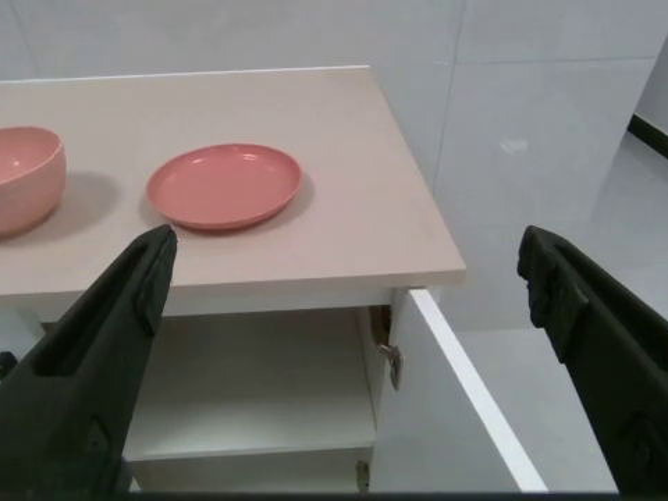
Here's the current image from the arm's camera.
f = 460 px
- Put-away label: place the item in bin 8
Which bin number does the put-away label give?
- Bin 8
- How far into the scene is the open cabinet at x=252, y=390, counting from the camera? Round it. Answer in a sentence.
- The distance between the lens and the open cabinet at x=252, y=390 is 0.71 m.
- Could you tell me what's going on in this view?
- A gripper with two dark fingers is facing a cabinet with a pale top, on which pink dishware is resting. The cabinet's white door is open, showing an empty shelf inside. Behind and beside it are light, glossy tiled surfaces.
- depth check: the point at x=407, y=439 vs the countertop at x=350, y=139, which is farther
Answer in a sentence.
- Measured from the camera, the farther of the point at x=407, y=439 and the countertop at x=350, y=139 is the countertop at x=350, y=139.
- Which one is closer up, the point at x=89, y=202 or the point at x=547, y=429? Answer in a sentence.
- Of the point at x=547, y=429 and the point at x=89, y=202, the one nearer the lens is the point at x=89, y=202.
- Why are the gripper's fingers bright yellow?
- They aren't yellow; they're black.
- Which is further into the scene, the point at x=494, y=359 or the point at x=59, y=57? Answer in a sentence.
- Of the point at x=494, y=359 and the point at x=59, y=57, the more distant from the viewpoint is the point at x=494, y=359.
